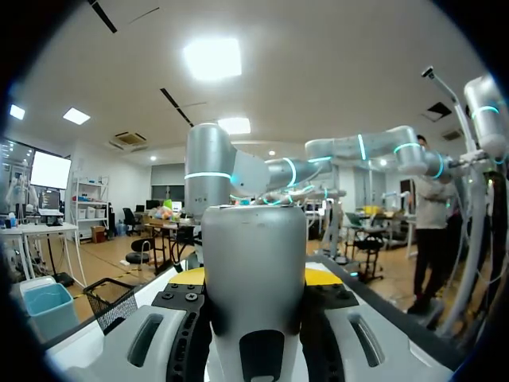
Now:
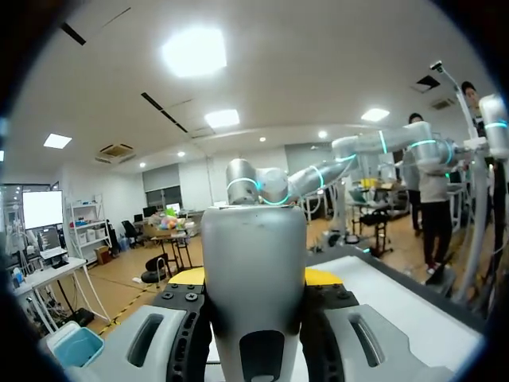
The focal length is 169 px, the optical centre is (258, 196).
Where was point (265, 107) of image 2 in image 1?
[276, 121]
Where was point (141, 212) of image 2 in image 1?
[143, 204]
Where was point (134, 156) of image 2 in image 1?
[147, 148]
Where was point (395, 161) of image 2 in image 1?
[402, 191]
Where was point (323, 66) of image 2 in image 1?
[334, 85]
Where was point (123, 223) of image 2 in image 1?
[124, 209]
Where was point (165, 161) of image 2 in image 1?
[175, 158]
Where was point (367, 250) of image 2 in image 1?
[355, 274]
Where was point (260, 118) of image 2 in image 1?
[271, 131]
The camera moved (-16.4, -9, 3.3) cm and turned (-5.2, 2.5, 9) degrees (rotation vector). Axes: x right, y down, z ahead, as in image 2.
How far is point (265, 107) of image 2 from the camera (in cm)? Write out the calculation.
In image 1: (276, 121)
Lens distortion: too large to triangulate
Estimated depth ≈ 284.1 cm
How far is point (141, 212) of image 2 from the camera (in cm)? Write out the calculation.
In image 1: (143, 204)
Lens distortion: too large to triangulate
Estimated depth ≈ 476.1 cm
